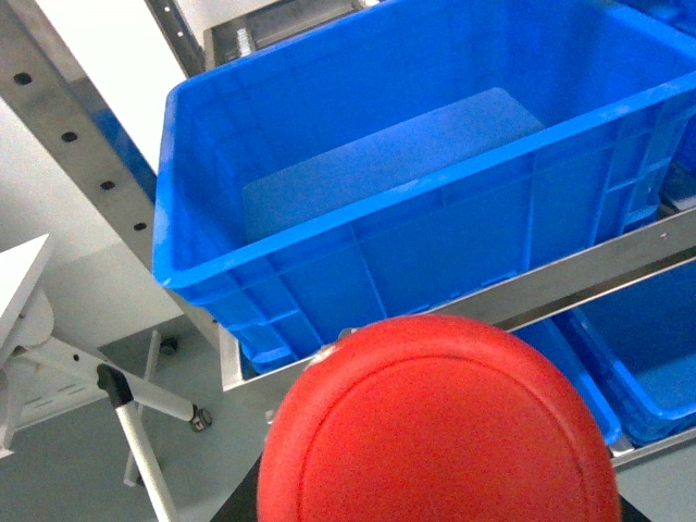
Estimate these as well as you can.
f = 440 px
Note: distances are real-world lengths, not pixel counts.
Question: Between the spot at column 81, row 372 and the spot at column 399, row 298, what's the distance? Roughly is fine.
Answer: Estimated: 0.82m.

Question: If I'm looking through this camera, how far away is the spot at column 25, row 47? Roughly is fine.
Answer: 0.32m.

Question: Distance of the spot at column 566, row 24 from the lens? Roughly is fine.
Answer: Its depth is about 0.42m.

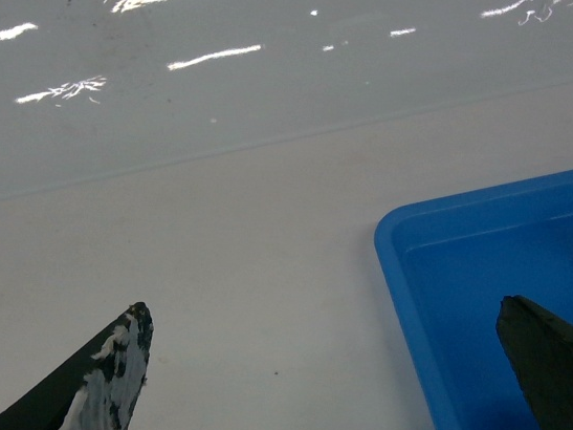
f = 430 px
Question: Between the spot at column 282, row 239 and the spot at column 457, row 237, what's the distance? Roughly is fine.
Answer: Estimated: 0.15m.

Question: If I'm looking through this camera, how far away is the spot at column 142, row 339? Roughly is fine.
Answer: 0.09m.

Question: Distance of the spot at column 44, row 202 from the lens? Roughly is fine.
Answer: Its depth is about 0.48m.

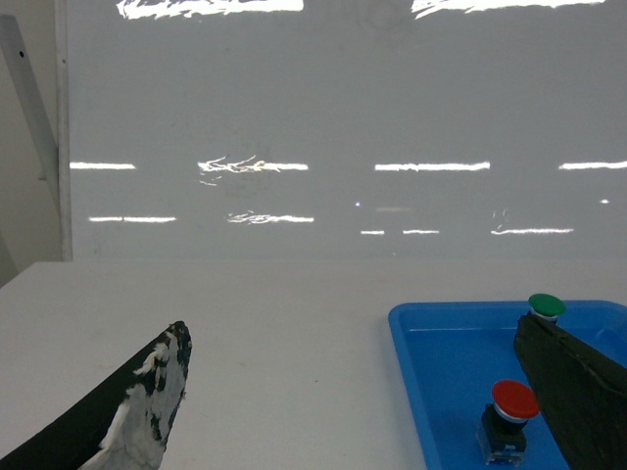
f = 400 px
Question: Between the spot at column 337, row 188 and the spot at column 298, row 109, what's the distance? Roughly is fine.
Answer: Estimated: 0.15m.

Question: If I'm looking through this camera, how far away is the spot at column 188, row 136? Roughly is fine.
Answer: 0.66m.

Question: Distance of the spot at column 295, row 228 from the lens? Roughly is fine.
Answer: Its depth is about 0.69m.

